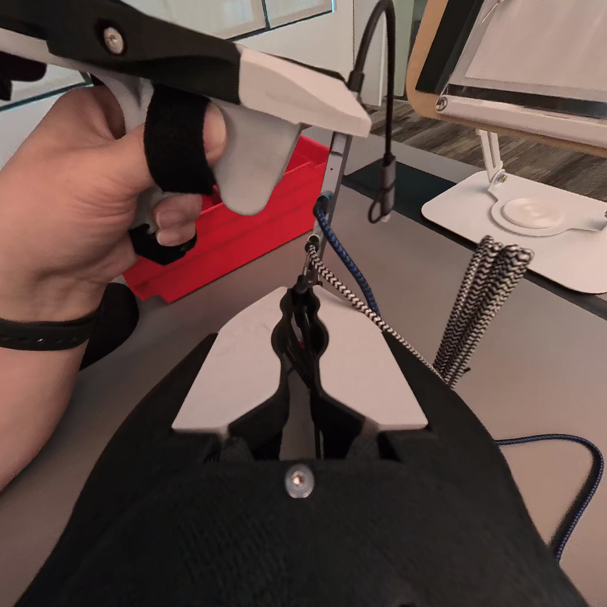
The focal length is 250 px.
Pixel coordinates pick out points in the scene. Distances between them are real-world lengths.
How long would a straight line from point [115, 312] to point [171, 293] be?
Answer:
about 3.0 in
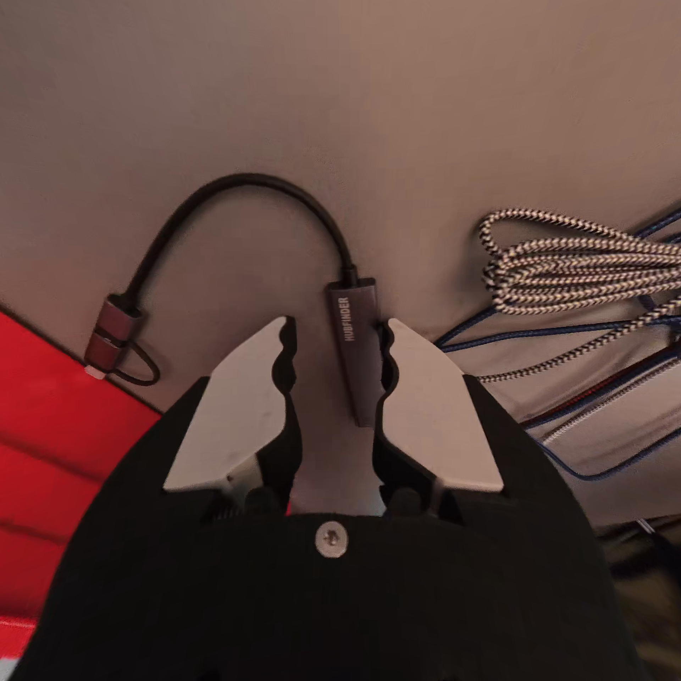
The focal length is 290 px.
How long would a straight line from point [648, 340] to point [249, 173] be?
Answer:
about 8.2 in
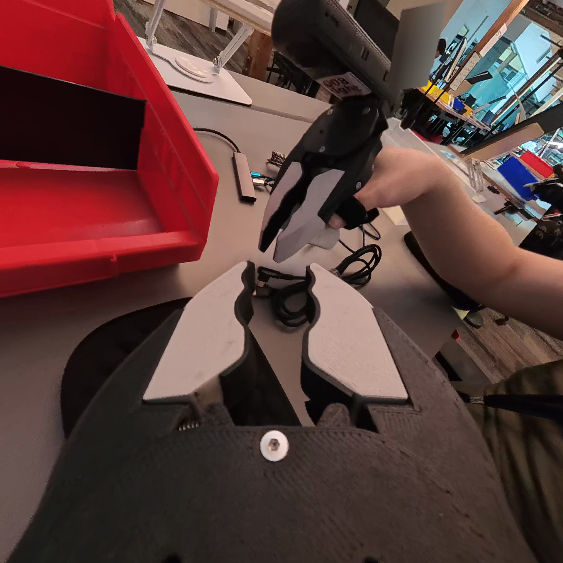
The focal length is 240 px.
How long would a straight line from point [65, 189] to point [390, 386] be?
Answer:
about 11.8 in
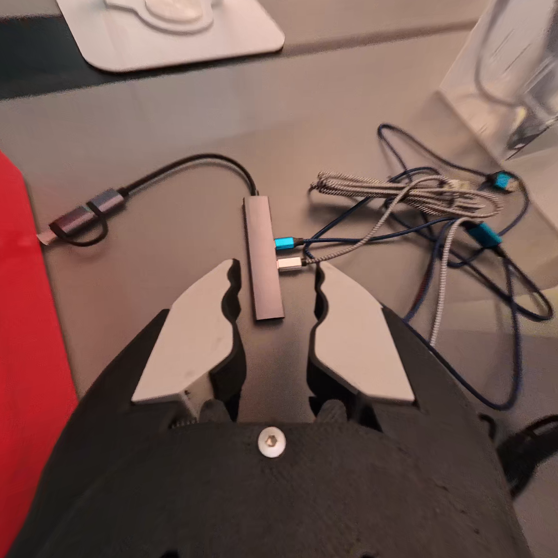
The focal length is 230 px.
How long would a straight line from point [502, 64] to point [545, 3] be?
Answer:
about 1.7 in
